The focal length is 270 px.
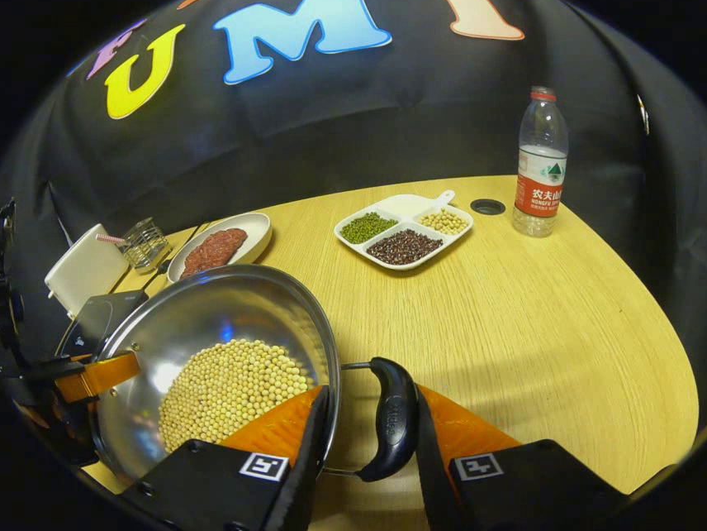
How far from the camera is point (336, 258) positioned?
0.363 m

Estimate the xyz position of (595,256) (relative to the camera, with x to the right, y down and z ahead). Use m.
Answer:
(0.307, -0.019, 0.234)

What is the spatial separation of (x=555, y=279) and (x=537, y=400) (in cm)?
16.0

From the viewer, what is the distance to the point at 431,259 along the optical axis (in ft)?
1.019

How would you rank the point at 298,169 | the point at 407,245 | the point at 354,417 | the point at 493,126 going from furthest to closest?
1. the point at 298,169
2. the point at 493,126
3. the point at 407,245
4. the point at 354,417

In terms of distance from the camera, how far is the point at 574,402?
0.123m

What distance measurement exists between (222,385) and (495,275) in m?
0.304

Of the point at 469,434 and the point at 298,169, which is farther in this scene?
the point at 298,169

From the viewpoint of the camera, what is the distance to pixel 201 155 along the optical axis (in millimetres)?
523

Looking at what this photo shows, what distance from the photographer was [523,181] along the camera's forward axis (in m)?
0.264

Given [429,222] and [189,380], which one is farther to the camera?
[429,222]

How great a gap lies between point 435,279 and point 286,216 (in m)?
0.366

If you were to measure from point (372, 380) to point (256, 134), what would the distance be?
1.883ft

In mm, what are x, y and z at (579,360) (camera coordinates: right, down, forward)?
(192, 89, 150)

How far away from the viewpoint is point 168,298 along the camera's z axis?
0.762 feet

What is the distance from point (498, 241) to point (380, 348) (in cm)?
22.1

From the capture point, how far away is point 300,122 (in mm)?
474

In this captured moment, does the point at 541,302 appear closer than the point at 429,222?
Yes

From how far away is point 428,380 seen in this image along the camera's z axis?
0.611 feet

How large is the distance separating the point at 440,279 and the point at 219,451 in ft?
0.874

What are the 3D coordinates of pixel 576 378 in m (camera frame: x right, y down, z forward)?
(0.181, 0.102, 0.139)

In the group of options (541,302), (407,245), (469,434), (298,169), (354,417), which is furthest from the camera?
(298,169)

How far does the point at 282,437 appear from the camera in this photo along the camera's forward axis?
0.083m
